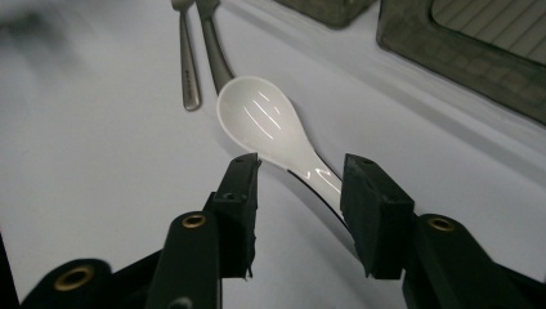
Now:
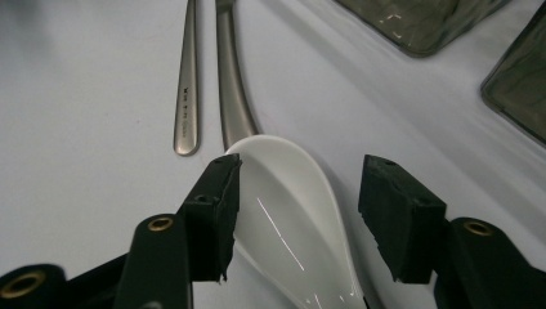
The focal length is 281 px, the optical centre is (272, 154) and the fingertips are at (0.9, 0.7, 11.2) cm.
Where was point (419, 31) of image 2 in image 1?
[336, 13]
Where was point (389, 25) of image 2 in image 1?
[318, 13]
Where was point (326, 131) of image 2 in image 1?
[285, 80]
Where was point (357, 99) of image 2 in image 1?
[303, 59]
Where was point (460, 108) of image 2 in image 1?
[367, 53]
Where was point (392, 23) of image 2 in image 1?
[319, 11]
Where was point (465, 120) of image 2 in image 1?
[369, 59]
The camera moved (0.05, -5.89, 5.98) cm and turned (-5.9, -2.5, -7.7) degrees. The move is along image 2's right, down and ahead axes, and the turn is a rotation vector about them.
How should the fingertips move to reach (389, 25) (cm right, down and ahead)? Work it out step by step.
Same point in image 1: (318, 13)
Lens distortion: small
Without the rotation = (318, 13) rotated by (5.9, 2.5, 7.7) degrees = (356, -18)
Shift in y = -18 - 25 = -43 px
Pixels from centre = -18 - 154 = -172 px
Depth = (focal length · move down - pixels from centre · move ahead) / shift = (281 · (-5.89) - (-172) · 5.98) / (-43) = (-1655.09 - (-1028.56)) / (-43) = -626.53 / (-43) = 14.6 cm
Right of the camera = (x - centre x) · depth / focal length = (389 - 272) · 14.6 / 281 = 6.1 cm
Down from the camera = (y - centre y) · depth / focal length = (25 - 154) · 14.6 / 281 = -6.7 cm
Offset = (right, down, depth) - fingertips = (6.1, -6.7, 14.6) - (0.9, 0.7, 11.2) = (5.2, -7.4, 3.4) cm
Would the fingertips close on that exact spot? no
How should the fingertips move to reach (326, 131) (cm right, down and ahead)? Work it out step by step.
Same point in image 1: (285, 80)
Lens distortion: small
Without the rotation = (285, 80) rotated by (5.9, 2.5, 7.7) degrees = (310, 51)
Shift in y = 51 - 131 = -80 px
Pixels from centre = 51 - 154 = -103 px
Depth = (focal length · move down - pixels from centre · move ahead) / shift = (281 · (-5.89) - (-103) · 5.98) / (-80) = (-1655.09 - (-615.94)) / (-80) = -1039.15 / (-80) = 13.0 cm
Right of the camera = (x - centre x) · depth / focal length = (326 - 272) · 13.0 / 281 = 2.5 cm
Down from the camera = (y - centre y) · depth / focal length = (131 - 154) · 13.0 / 281 = -1.1 cm
Offset = (right, down, depth) - fingertips = (2.5, -1.1, 13.0) - (0.9, 0.7, 11.2) = (1.6, -1.8, 1.8) cm
Would the fingertips close on that exact spot? no
